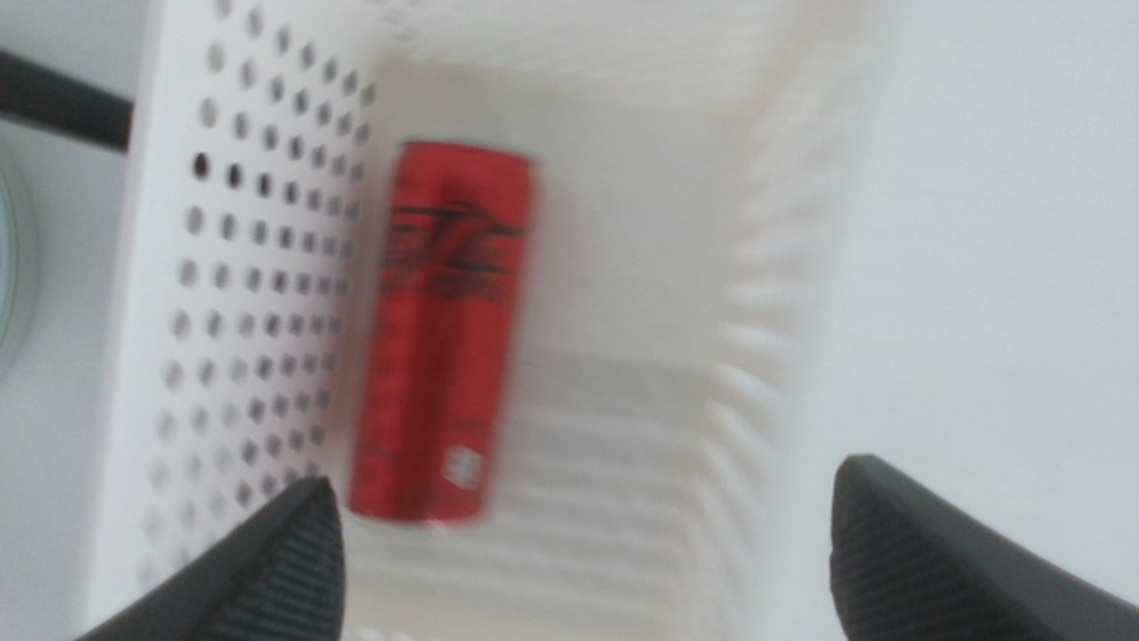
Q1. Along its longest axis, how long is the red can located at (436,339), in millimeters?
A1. 126 millimeters

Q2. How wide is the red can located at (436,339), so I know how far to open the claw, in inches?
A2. 1.8 inches

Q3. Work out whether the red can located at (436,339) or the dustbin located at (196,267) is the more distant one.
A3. The red can

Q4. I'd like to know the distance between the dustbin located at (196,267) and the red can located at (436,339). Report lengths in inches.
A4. 3.0 inches

